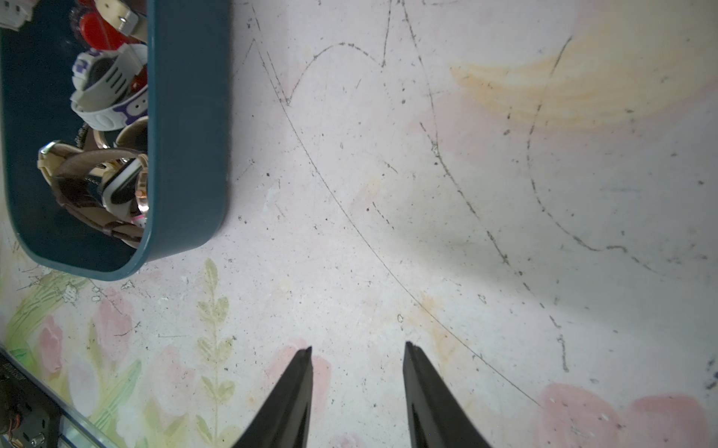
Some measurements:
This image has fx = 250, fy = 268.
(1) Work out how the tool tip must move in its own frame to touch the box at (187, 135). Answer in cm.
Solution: left 10.6; up 6.2; forward 9.8
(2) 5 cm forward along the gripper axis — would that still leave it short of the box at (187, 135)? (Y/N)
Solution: Y.
